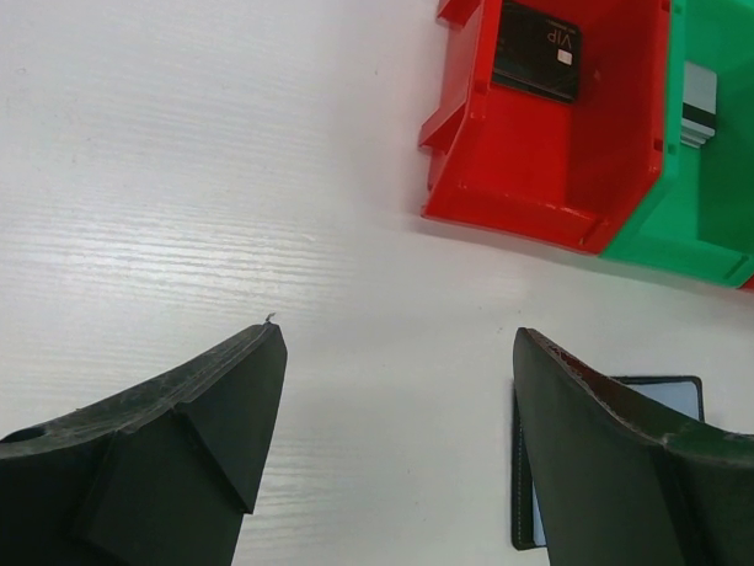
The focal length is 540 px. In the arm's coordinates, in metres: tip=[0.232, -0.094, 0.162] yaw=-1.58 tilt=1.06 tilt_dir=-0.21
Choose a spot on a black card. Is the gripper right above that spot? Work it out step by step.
Black card: pixel (538, 39)
Where the gripper would land: (311, 342)
Offset right in the picture ≈ 0.144 m
Offset up in the picture ≈ 0.206 m
Picture right, in the arm's axes = (cos(yaw), sin(yaw)) = (cos(-1.58), sin(-1.58)) = (-0.009, -1.000)
Picture up, in the arm's axes = (-sin(yaw), cos(yaw)) = (1.000, -0.009)
Move = offset right × picture right + offset up × picture up = 0.144 × (-0.009, -1.000) + 0.206 × (1.000, -0.009) = (0.205, -0.146) m
Target = tip + move = (0.232, -0.094) + (0.205, -0.146) = (0.437, -0.240) m
Distance to move = √(0.205² + (-0.146)²) = 0.252 m
Lined up (within 0.02 m)? 0.252 ≥ 0.02, so no
